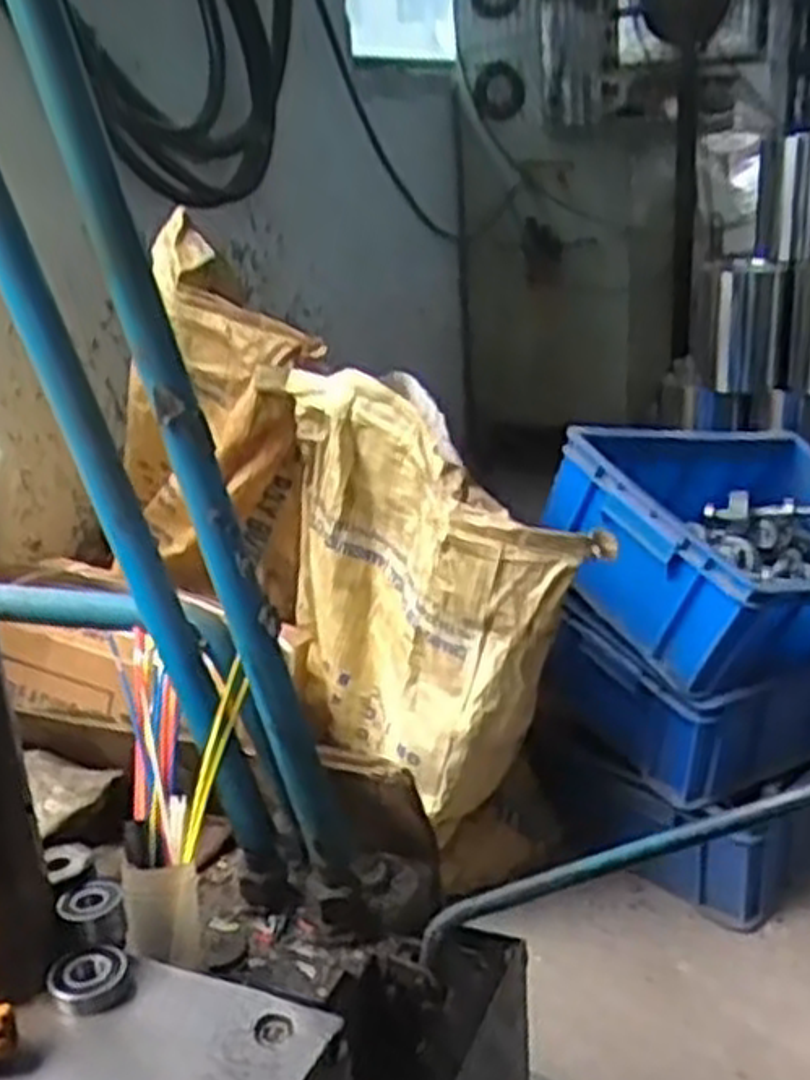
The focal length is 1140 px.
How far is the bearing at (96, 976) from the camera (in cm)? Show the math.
Opposite edges: (46, 983), (135, 983)
Actual size ~ 4.6 cm
Apparent size = 135 - 46 = 89 px
Depth = focal length * actual size / apparent size = 1140 * 4.6 / 89 = 58.9 cm
